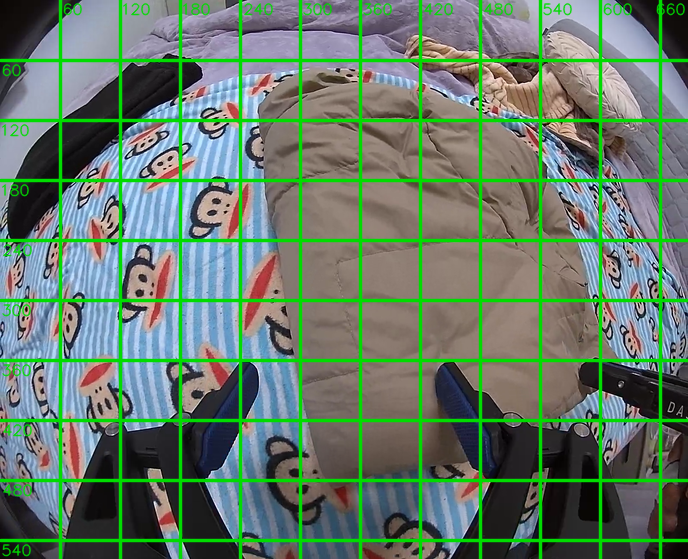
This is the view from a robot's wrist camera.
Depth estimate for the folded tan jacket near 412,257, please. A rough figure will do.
14 centimeters
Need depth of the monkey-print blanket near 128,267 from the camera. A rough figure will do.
21 centimeters
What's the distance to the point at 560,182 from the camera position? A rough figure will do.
35 centimeters
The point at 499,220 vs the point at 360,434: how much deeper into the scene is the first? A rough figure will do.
4 centimeters
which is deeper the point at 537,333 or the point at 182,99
the point at 182,99
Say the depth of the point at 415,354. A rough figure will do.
12 centimeters
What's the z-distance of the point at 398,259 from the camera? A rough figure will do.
14 centimeters
